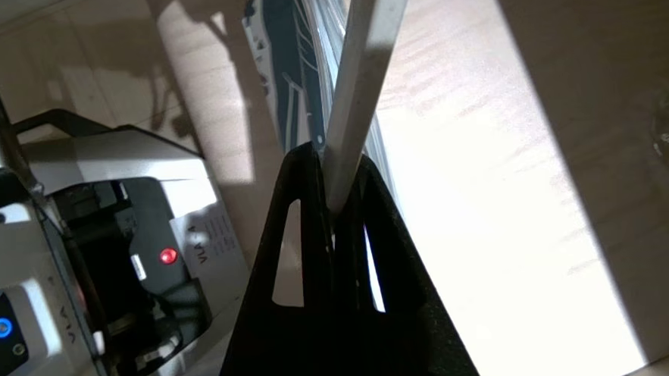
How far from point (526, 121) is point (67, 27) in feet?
3.281

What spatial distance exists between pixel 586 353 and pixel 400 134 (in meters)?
0.172

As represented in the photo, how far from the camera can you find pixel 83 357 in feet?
1.272

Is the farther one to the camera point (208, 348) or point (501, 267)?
point (208, 348)

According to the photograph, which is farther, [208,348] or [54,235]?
[208,348]

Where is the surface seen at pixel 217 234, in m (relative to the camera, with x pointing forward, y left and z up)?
(0.727, 0.179, -0.070)

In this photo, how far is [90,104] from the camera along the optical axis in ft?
3.196

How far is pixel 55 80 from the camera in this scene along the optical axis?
968 millimetres

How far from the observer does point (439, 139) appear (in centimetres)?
30.6

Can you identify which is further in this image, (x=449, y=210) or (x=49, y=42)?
(x=49, y=42)

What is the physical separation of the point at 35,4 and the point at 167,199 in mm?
619

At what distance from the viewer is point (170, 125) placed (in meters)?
0.994

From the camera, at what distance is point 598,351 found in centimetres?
31.2

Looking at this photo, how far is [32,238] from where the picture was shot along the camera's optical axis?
0.380 meters

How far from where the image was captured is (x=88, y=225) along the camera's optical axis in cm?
71.2

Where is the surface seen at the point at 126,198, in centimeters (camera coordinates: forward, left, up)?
(71.6, 31.8, -1.5)

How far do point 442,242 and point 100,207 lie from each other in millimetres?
591
